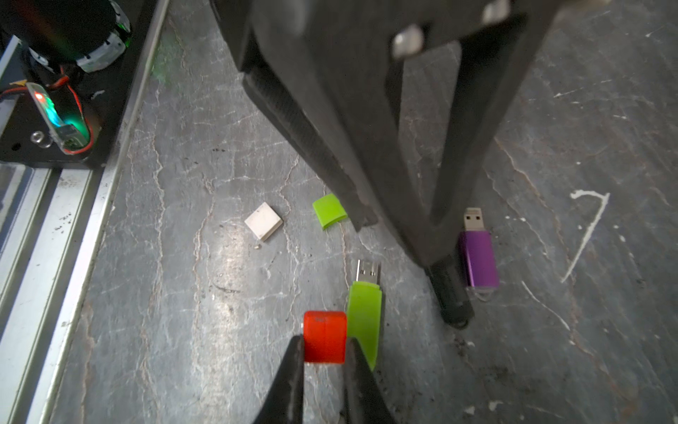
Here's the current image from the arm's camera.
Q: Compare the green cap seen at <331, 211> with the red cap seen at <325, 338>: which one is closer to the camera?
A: The red cap
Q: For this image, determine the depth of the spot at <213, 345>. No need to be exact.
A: 14 centimetres
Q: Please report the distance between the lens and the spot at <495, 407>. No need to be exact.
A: 13 centimetres
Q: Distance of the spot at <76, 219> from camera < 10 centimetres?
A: No
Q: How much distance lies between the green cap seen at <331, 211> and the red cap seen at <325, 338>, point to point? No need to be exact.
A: 7 centimetres
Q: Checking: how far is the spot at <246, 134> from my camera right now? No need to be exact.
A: 17 centimetres
